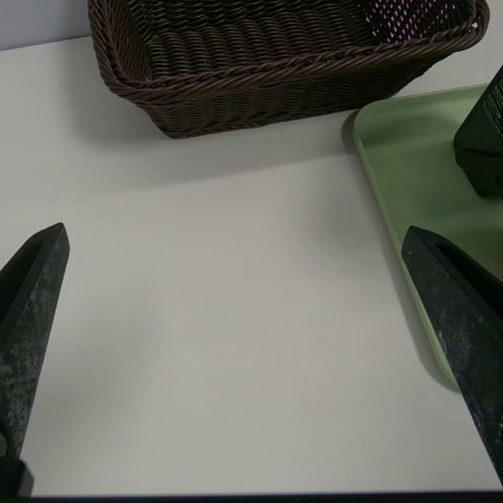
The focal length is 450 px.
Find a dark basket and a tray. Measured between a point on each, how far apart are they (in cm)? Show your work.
Dark basket: pixel (195, 84), depth ≈ 32.1 cm
Tray: pixel (403, 128), depth ≈ 41.2 cm
Difference in the image plane ≈ 19.0 cm
Depth difference = 41.2 - 32.1 = 9.1 cm
Total distance = √(difference in the image plane² + depth difference²) = √(19.0² + 9.1²) = 21.1 cm
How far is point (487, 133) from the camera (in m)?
0.350
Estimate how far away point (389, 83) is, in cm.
38.6
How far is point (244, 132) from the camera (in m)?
0.425
